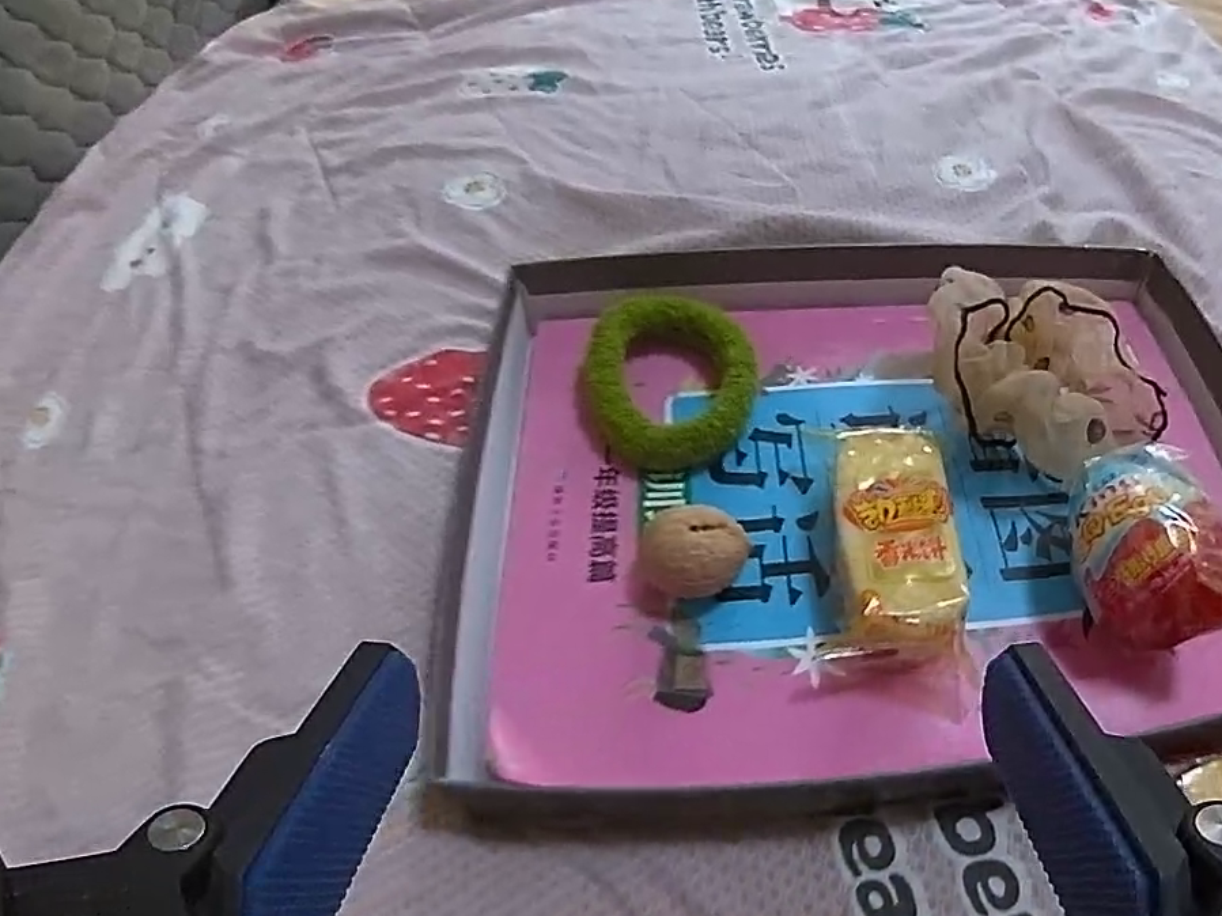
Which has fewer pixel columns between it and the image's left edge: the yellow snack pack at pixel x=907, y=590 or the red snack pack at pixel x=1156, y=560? the yellow snack pack
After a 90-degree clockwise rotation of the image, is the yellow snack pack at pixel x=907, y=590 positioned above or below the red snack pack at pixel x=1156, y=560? above
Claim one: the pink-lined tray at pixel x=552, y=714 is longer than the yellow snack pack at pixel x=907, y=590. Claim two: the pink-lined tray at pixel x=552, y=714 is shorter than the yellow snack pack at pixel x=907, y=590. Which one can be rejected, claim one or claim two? claim two
